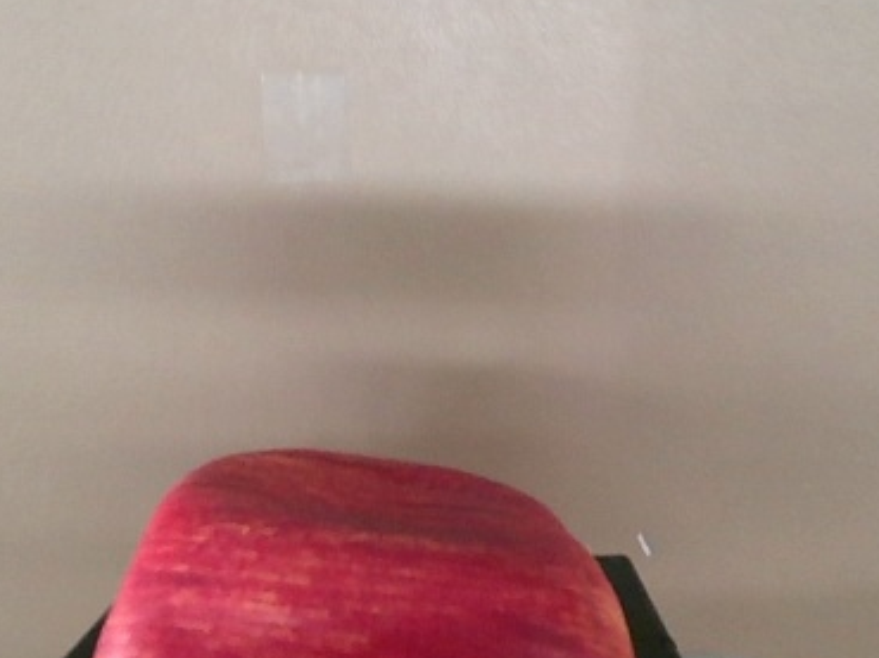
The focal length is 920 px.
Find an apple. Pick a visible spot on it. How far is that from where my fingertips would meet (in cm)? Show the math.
Where the fingertips would meet: at (389, 595), depth ≈ 16.4 cm
Apple: at (340, 630), depth ≈ 9.8 cm
Ahead = object depth - fingertip depth = 9.8 - 16.4 = -6.6 cm
Right of the fingertips ≈ -0.1 cm
Down from the fingertips ≈ -2.1 cm
Total distance = √(ahead² + right² + down²) = √((-6.6)² + (-0.1)² + (-2.1)²) = 6.9 cm
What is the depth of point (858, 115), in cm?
26.0
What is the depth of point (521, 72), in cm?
25.8
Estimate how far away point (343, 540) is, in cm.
10.6
